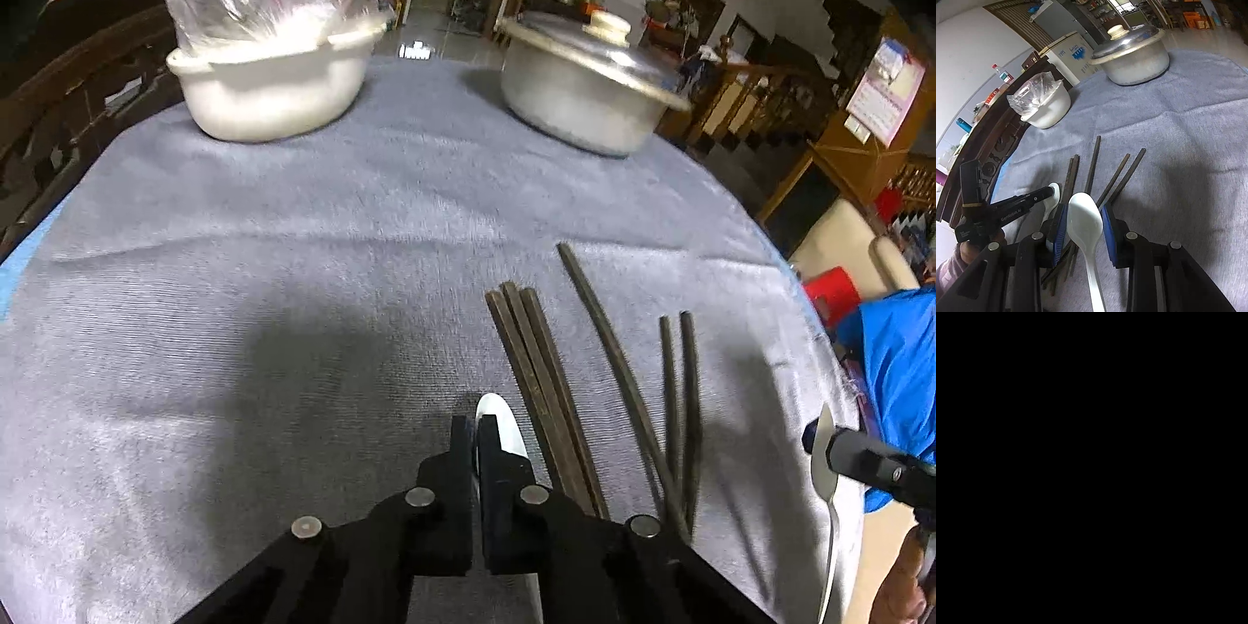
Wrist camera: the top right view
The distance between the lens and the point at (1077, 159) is 27.1 centimeters.
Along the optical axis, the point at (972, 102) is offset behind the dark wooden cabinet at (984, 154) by 64.7 centimeters.
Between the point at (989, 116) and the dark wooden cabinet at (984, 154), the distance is 15.2 centimeters.
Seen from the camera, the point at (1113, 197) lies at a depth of 18.7 centimeters.
